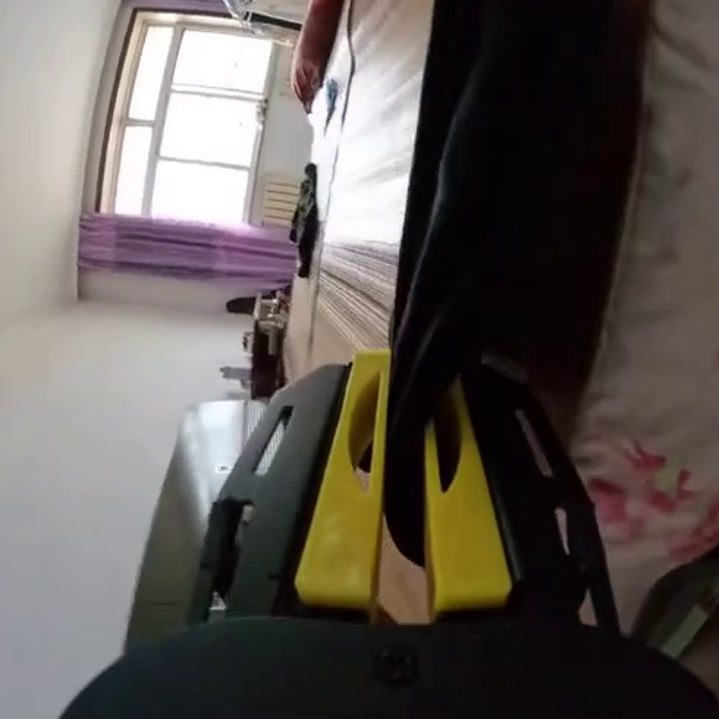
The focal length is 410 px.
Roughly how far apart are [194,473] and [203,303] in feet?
12.109

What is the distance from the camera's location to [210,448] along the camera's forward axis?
271.8cm

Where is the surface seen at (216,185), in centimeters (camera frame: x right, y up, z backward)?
(-207.0, 245.1, -544.4)

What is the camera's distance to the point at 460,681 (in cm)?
4.4

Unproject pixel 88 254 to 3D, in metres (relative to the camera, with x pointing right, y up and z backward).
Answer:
(-3.842, 1.449, -5.085)

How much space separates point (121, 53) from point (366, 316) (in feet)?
20.811

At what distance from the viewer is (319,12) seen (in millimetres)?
1799

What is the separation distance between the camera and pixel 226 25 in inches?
180.72

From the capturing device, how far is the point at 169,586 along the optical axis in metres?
1.606

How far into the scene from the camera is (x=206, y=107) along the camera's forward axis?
5076 millimetres

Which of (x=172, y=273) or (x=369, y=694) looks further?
(x=172, y=273)

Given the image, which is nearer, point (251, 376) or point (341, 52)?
point (341, 52)

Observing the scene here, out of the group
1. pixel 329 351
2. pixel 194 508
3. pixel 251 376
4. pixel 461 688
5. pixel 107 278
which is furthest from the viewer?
pixel 107 278

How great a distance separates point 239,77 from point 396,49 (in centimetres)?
544.9

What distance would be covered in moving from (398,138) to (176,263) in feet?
17.196

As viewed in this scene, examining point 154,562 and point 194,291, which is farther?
point 194,291

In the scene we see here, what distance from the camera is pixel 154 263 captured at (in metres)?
5.313

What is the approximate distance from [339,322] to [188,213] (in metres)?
5.183

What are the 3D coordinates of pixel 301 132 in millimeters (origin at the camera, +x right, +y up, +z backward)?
(-847, 3110, -5214)

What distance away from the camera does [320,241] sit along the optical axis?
1.753 meters

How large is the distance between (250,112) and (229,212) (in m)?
1.459

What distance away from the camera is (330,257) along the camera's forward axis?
4.991 ft

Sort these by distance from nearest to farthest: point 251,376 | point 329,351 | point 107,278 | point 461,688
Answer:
point 461,688 → point 329,351 → point 251,376 → point 107,278
